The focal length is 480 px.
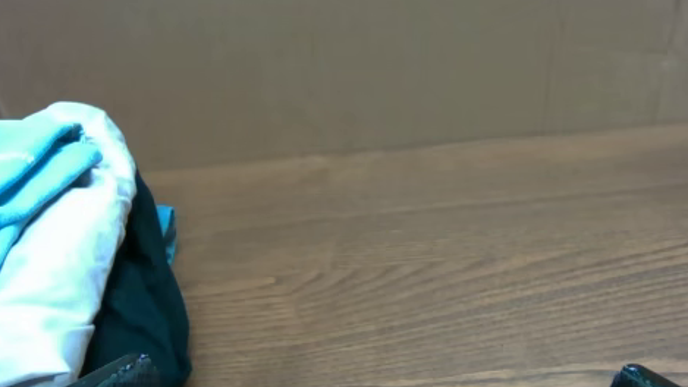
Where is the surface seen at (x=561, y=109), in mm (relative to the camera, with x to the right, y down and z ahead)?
(277, -108, 590)

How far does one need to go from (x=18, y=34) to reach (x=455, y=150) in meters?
0.519

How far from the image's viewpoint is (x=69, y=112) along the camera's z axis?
0.410 meters

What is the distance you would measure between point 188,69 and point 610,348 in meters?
0.523

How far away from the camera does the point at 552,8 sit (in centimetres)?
53.9

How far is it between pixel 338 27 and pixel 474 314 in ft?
1.216

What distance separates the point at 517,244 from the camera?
0.403 m

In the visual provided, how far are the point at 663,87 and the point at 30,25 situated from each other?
2.477 ft

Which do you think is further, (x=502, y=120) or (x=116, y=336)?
(x=502, y=120)

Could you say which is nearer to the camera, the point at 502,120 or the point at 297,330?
the point at 297,330

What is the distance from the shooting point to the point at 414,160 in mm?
580

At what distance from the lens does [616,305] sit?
0.321 meters

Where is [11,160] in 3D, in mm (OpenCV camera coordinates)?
(-204, -20, 312)

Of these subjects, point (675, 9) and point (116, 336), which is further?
point (675, 9)

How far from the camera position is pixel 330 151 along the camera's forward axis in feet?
2.056

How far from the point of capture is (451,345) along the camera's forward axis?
312 millimetres

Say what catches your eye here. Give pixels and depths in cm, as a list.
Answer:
- plain brown wall (401, 37): 56.0 cm

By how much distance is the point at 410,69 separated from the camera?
576 mm
